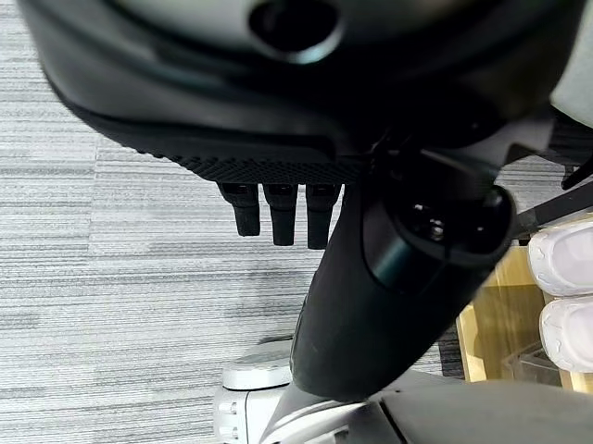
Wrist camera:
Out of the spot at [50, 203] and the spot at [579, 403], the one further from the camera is the spot at [50, 203].
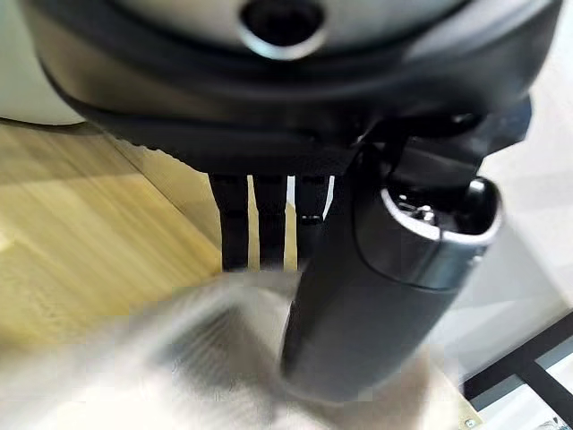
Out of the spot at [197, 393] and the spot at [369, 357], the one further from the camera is the spot at [197, 393].
